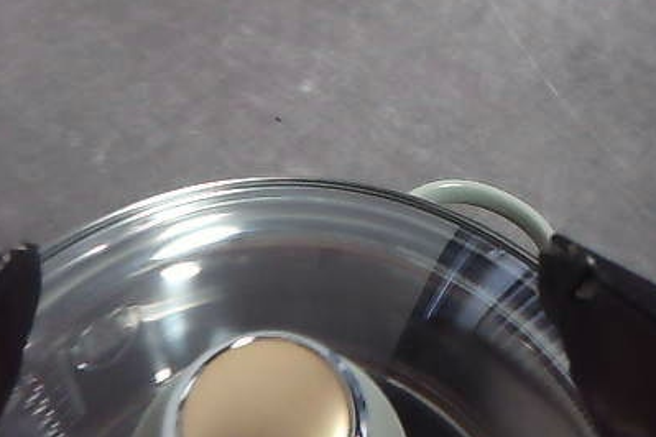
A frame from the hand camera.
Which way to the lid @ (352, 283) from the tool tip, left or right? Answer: Right.
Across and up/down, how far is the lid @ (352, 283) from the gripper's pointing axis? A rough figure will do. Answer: 2 centimetres to the right, then 9 centimetres down.
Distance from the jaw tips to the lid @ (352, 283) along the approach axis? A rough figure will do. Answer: 14 centimetres.
